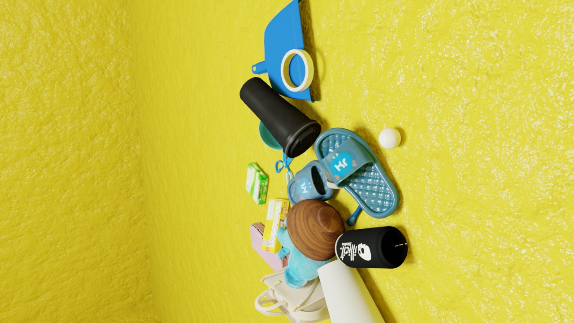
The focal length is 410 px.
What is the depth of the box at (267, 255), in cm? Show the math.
Edges: (250, 225), (283, 267)
Actual size across the line of sight ≈ 16.4 cm
Apparent size = √((283 - 250)² + (267 - 225)²) = 53 px
Distance = focal length · actual size / apparent size = 410 · 16.4 / 53 = 126.9 cm
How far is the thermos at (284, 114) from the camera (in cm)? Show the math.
Edges: (245, 82), (310, 146)
Actual size across the line of sight ≈ 22.0 cm
Apparent size = √((310 - 245)² + (146 - 82)²) = 91 px
Distance = focal length · actual size / apparent size = 410 · 22.0 / 91 = 99.1 cm
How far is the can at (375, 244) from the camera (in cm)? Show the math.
Edges: (334, 248), (407, 248)
Actual size across the line of sight ≈ 14.8 cm
Apparent size = 407 - 334 = 73 px
Distance = focal length · actual size / apparent size = 410 · 14.8 / 73 = 83.1 cm
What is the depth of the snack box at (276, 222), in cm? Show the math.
Edges: (279, 199), (270, 252)
Actual size across the line of sight ≈ 15.5 cm
Apparent size = √((279 - 270)² + (252 - 199)²) = 54 px
Distance = focal length · actual size / apparent size = 410 · 15.5 / 54 = 117.7 cm
